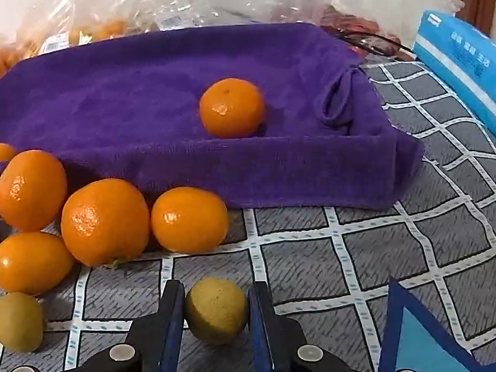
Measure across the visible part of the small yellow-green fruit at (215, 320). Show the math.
Actual span ≈ 2.4 cm
Edges: (215, 277), (215, 345)
Span in pixels = 345 - 277 = 68 px
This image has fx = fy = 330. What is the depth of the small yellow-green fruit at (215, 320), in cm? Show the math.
Distance from the camera = focal length * actual span / span in pixels = 330 * 2.4 / 68 = 11.6 cm
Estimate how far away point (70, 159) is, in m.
0.157
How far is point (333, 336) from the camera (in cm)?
12.0
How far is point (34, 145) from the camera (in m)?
0.231
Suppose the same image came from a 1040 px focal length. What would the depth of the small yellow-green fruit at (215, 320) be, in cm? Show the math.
Distance from the camera = focal length * actual span / span in pixels = 1040 * 2.4 / 68 = 36.7 cm
